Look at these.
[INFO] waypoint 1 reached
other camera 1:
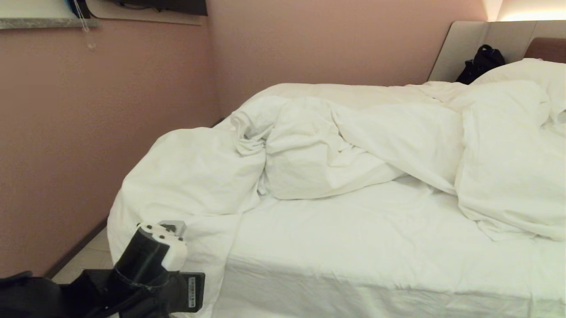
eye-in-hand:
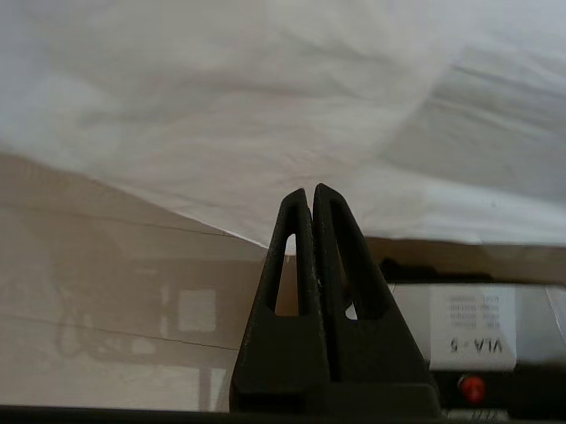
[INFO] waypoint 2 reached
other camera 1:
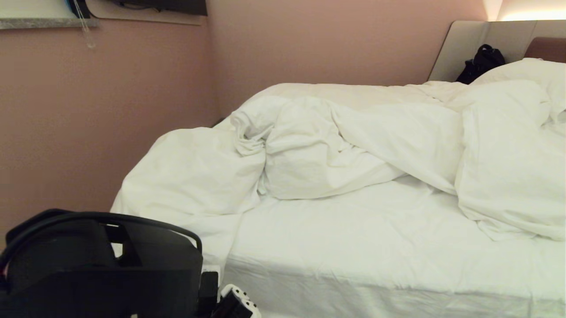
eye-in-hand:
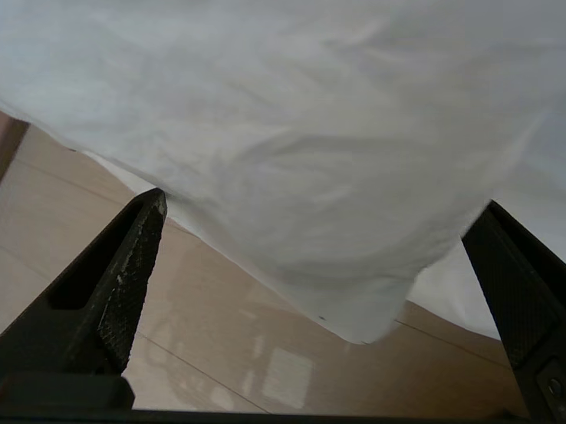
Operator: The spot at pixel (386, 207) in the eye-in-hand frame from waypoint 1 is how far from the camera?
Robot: around 37.3 centimeters
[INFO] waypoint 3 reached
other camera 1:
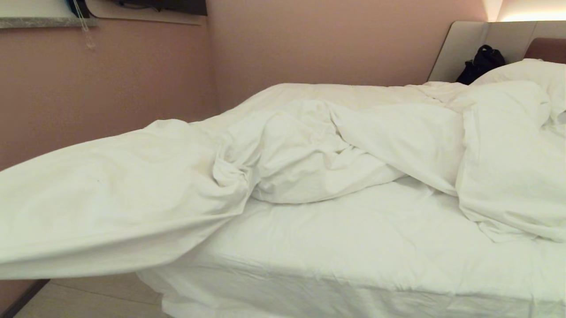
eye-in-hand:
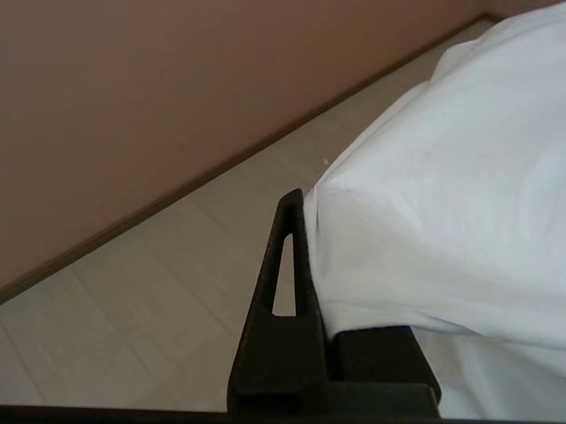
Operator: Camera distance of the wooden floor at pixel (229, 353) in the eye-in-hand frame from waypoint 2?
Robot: around 60.5 centimeters
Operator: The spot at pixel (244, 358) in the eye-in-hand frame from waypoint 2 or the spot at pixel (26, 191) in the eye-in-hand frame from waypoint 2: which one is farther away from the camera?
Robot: the spot at pixel (26, 191) in the eye-in-hand frame from waypoint 2
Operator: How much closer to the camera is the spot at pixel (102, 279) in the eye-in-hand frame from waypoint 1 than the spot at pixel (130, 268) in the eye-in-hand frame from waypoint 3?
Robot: 39.8 centimeters
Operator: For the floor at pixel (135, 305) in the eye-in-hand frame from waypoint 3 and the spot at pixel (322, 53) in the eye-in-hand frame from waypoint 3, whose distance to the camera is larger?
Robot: the spot at pixel (322, 53) in the eye-in-hand frame from waypoint 3
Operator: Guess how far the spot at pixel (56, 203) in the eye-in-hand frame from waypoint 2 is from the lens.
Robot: around 80.4 centimeters
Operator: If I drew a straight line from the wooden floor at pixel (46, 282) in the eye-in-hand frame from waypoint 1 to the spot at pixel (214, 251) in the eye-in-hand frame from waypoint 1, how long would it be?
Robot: around 30.8 centimeters
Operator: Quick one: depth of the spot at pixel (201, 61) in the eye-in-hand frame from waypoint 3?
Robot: around 100.2 centimeters
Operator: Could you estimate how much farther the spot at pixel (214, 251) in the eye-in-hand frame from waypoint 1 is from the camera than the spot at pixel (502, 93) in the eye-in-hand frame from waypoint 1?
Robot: around 50.0 centimeters
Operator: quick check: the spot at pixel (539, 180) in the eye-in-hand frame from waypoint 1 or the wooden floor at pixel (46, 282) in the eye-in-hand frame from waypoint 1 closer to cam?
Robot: the spot at pixel (539, 180) in the eye-in-hand frame from waypoint 1
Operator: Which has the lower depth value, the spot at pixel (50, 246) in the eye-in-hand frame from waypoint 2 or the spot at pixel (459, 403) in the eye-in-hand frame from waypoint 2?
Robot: the spot at pixel (459, 403) in the eye-in-hand frame from waypoint 2
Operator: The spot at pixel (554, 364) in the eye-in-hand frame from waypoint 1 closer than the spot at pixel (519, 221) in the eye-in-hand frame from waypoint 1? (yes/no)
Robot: no
